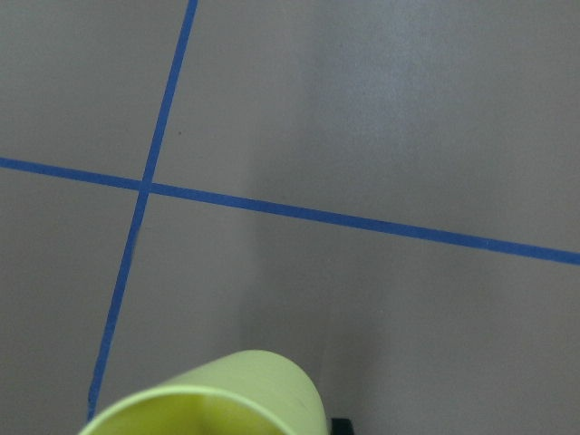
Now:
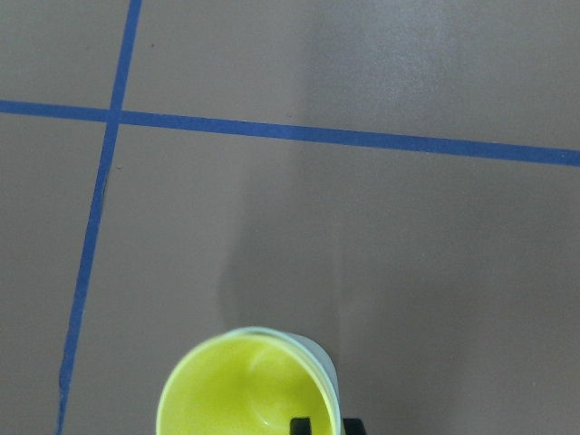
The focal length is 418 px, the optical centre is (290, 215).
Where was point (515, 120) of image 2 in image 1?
[454, 214]
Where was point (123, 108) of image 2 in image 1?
[153, 180]
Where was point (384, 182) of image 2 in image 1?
[355, 254]
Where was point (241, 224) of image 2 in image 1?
[243, 279]
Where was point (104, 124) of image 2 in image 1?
[137, 192]
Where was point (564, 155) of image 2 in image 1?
[488, 242]
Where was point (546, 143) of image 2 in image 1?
[476, 232]
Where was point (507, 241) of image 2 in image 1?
[444, 305]
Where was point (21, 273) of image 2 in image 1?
[61, 308]
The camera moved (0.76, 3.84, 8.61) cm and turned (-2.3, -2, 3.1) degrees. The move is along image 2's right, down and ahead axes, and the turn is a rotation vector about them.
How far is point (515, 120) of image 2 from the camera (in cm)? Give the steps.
Same point in image 1: (454, 214)
Lens distortion: small
Without the rotation = (454, 214) rotated by (2.3, 2, -3.1) degrees = (471, 188)
Disparity in y = 188 − 120 = 68 px
Pixels from centre = 188 − 215 = -27 px
Depth = (focal length × move down − pixels from centre × move ahead) / disparity = (418 × 3.84 − (-27) × 8.61) / 68 = (1605.12 − (-232.47)) / 68 = 1837.59 / 68 = 27.0 cm
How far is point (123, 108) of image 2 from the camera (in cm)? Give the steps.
Same point in image 1: (153, 180)
Lens distortion: small
Without the rotation = (153, 180) rotated by (2.3, 2, -3.1) degrees = (166, 171)
Disparity in y = 171 − 108 = 63 px
Pixels from centre = 171 − 215 = -44 px
Depth = (focal length × move down − pixels from centre × move ahead) / disparity = (418 × 3.84 − (-44) × 8.61) / 63 = (1605.12 − (-378.84)) / 63 = 1983.96 / 63 = 31.5 cm
